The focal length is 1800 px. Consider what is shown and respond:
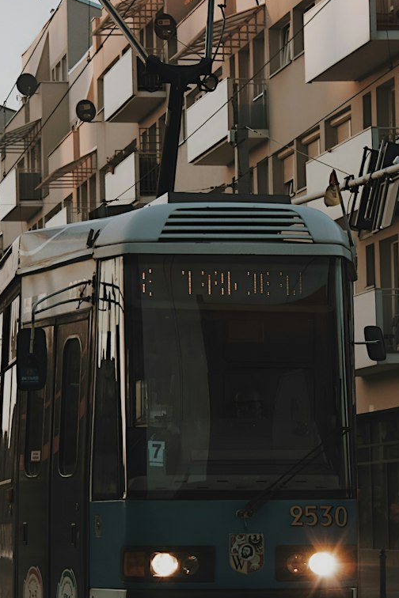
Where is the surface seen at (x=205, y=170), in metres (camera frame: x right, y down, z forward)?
(0.17, -3.68, 51.77)

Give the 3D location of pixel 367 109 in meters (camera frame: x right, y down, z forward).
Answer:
(3.59, -4.04, 38.50)

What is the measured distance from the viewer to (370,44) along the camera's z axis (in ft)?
116

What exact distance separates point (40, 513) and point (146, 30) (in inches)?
1780

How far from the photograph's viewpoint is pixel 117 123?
198 ft

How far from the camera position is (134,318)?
11033mm

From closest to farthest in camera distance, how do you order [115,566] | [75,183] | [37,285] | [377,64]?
[115,566], [37,285], [377,64], [75,183]

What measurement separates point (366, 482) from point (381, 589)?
46.1ft

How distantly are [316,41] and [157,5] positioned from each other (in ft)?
55.7

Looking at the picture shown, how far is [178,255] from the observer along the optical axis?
440 inches

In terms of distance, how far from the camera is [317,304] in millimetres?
11218

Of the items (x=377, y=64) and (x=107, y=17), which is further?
(x=107, y=17)

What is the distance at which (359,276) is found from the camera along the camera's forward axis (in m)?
39.4

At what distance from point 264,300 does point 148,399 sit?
97cm

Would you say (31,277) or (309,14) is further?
(309,14)

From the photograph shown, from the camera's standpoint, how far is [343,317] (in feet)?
37.0

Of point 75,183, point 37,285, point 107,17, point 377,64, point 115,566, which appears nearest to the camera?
point 115,566

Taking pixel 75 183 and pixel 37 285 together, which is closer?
pixel 37 285

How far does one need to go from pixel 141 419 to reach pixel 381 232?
2712cm

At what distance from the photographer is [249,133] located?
4506 centimetres

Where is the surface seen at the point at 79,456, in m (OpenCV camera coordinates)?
(-0.75, 0.99, 11.29)

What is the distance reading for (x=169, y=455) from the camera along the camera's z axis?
10.8 metres

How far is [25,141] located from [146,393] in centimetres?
6513
